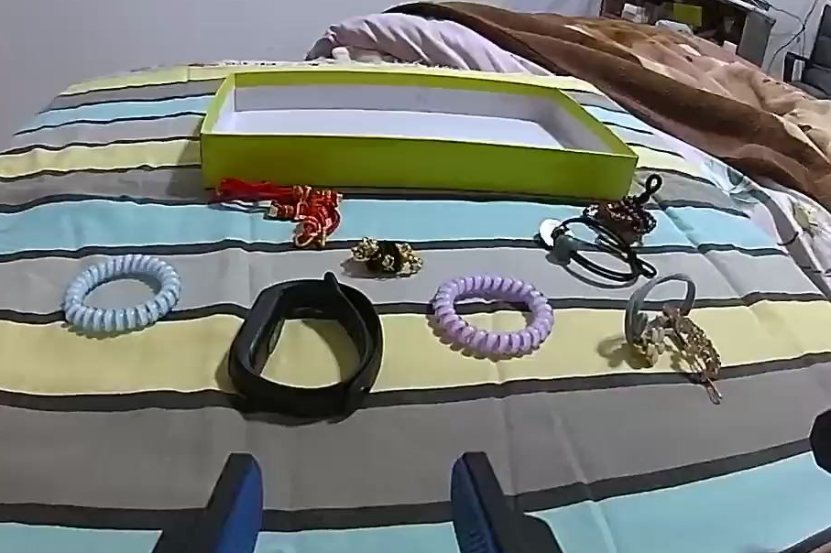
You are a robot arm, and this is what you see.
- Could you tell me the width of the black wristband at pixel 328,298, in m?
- About 0.054 m.
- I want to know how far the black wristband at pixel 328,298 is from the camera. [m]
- About 0.232 m.
